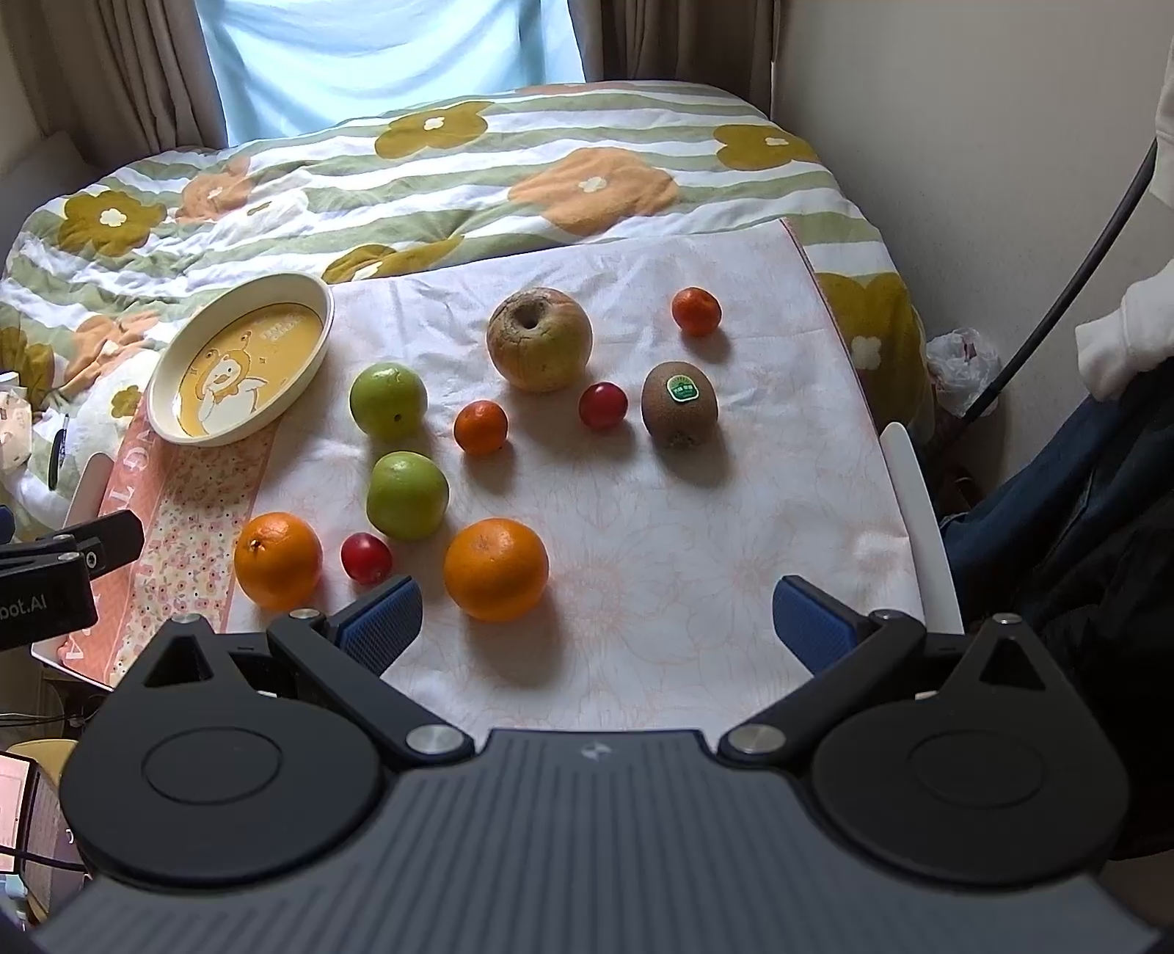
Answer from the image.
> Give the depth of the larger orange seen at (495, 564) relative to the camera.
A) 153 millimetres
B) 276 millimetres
B)
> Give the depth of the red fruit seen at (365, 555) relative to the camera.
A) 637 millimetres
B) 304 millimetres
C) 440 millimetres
B)
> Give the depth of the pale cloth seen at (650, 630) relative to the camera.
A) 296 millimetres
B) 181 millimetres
A)
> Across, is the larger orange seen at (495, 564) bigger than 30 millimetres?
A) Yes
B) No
A)
